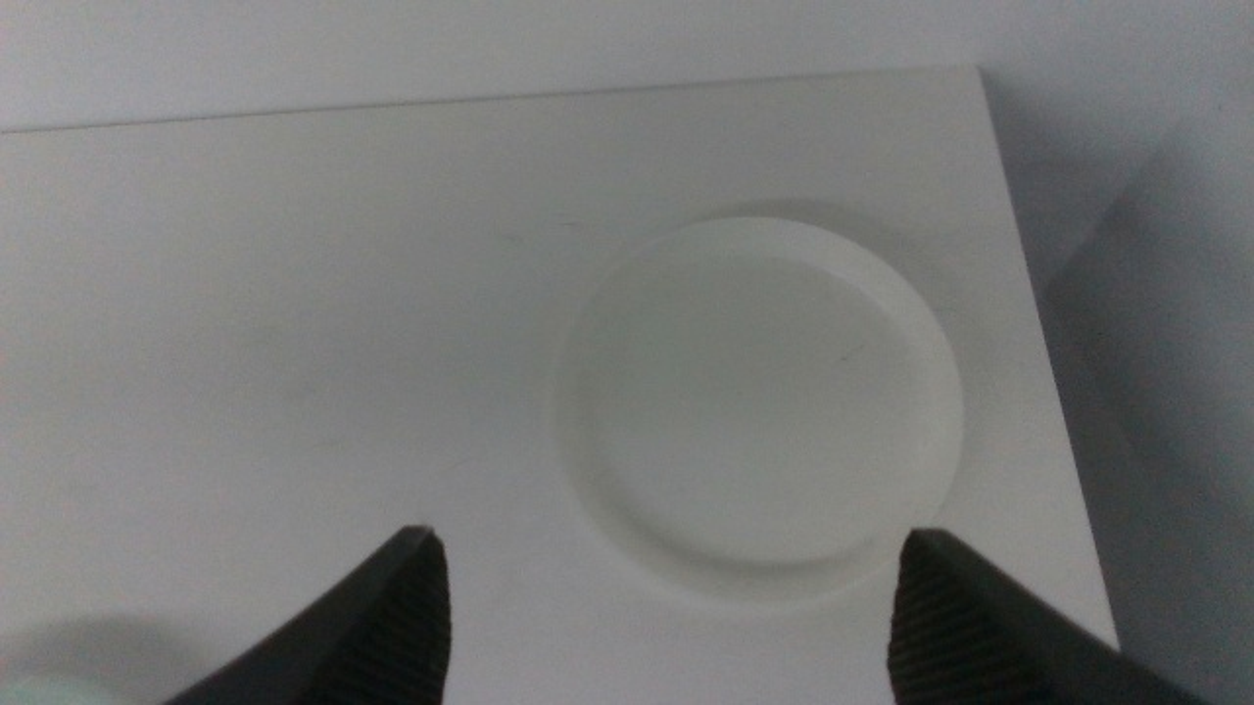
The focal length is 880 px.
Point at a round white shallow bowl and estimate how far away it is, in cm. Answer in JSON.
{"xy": [759, 394], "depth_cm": 41.1}
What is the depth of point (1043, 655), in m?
0.08
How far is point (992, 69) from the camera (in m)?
0.49
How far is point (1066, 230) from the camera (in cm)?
61.9
